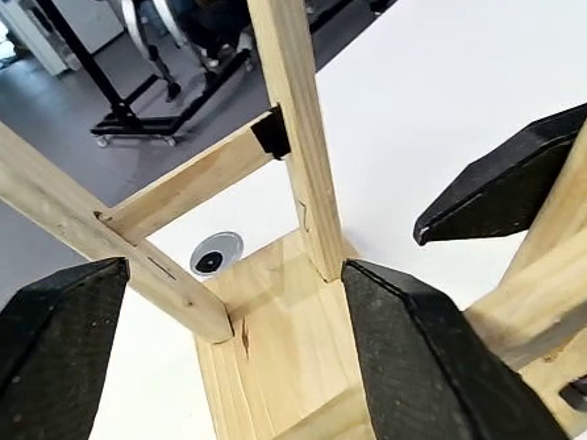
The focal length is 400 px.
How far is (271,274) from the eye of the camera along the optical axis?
32.5 centimetres

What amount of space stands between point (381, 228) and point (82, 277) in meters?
0.274

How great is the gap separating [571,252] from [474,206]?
0.029 metres

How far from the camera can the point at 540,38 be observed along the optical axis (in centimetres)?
43.2

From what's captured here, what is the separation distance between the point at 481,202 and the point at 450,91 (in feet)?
1.104

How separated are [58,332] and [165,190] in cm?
16.5

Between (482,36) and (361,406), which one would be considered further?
(482,36)

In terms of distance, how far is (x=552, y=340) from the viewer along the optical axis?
0.084 meters

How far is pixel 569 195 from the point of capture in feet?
0.378

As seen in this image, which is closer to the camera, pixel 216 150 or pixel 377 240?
pixel 216 150

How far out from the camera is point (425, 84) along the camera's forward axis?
1.466ft

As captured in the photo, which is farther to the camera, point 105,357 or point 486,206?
point 486,206

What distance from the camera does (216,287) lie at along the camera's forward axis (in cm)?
33.8

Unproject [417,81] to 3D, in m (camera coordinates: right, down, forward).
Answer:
(0.132, -0.149, 0.458)

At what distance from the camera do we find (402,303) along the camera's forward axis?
0.072 metres

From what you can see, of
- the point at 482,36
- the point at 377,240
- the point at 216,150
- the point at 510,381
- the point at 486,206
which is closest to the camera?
the point at 510,381

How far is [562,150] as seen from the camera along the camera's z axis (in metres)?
0.117

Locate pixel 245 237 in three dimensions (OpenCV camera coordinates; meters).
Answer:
(-0.046, 0.017, 0.377)

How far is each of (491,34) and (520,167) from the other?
0.423m

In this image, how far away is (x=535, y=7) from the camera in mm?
477

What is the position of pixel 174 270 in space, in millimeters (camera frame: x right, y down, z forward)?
(-79, 34, 255)

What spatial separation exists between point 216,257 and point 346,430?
29.2 centimetres

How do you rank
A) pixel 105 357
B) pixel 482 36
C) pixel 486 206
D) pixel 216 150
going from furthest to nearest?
pixel 482 36 > pixel 216 150 > pixel 486 206 > pixel 105 357
